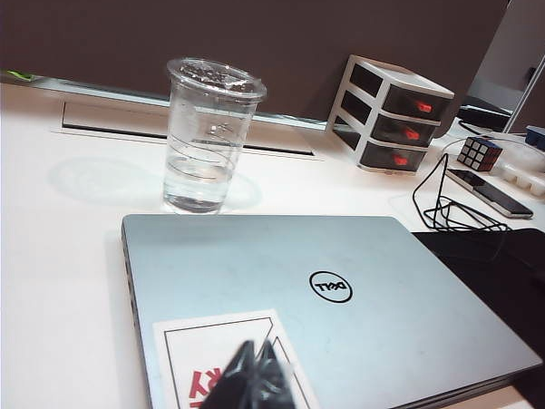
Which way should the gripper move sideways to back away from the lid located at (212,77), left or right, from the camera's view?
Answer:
right
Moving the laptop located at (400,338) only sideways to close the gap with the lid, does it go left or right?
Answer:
left
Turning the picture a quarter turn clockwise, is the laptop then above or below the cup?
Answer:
below
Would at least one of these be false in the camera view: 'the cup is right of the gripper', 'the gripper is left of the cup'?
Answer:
yes
